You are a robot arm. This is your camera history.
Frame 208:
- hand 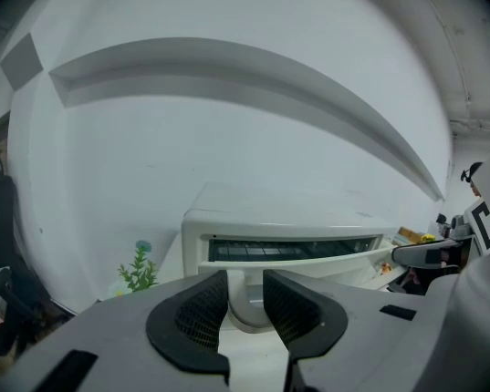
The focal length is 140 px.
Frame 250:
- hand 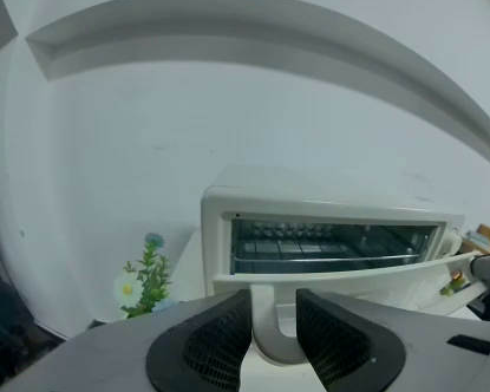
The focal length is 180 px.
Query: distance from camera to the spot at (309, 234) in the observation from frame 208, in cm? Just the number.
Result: 15.3
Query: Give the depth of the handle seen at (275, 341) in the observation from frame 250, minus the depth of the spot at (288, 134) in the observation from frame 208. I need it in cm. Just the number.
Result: -47.8
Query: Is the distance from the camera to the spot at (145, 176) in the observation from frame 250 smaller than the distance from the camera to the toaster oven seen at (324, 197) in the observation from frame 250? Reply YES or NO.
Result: NO
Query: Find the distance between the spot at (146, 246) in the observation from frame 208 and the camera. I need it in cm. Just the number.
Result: 23.0
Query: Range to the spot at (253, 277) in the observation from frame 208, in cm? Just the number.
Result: 10.9
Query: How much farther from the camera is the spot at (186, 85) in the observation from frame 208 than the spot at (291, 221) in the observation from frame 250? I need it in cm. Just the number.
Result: 27.6
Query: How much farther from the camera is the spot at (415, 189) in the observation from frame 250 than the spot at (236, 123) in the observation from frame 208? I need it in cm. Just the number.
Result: 10.3
